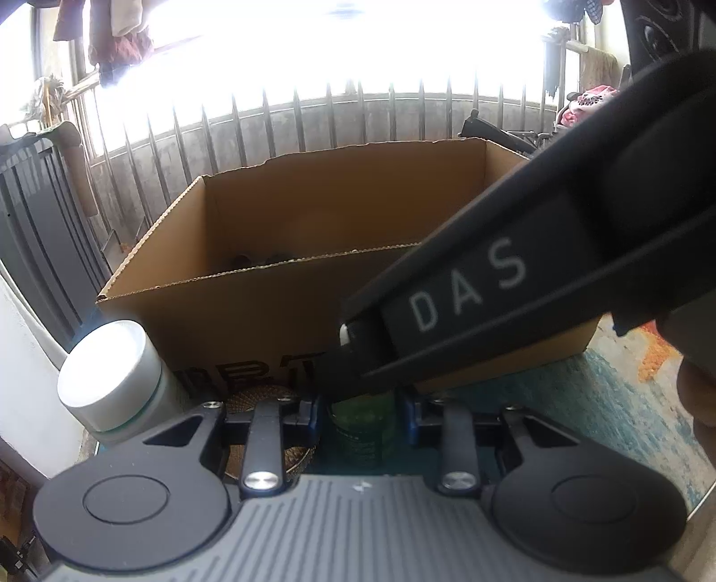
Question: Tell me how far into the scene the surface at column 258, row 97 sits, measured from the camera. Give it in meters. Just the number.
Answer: 1.30

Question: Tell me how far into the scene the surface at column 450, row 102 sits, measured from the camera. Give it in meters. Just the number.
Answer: 1.40

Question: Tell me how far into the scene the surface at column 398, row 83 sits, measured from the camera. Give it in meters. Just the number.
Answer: 1.33

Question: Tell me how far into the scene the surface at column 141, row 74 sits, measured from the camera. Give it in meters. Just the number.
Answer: 1.07

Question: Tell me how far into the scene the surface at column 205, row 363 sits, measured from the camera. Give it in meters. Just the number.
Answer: 0.17

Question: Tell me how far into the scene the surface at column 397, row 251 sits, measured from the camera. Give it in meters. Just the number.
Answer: 0.14

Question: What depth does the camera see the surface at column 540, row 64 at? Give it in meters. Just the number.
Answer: 1.25

